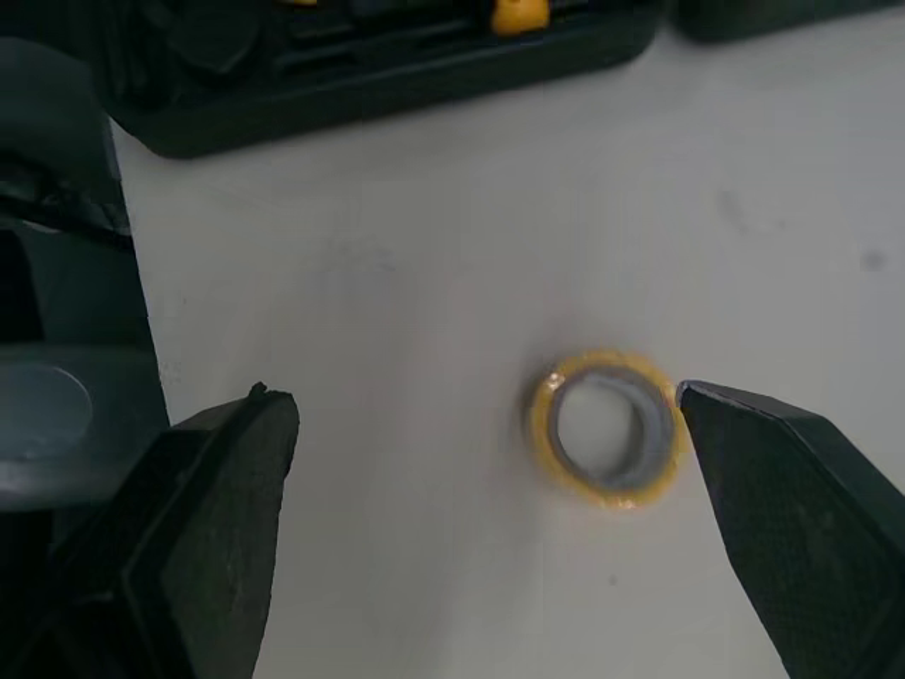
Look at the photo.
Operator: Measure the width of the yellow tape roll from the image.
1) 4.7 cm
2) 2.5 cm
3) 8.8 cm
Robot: 1
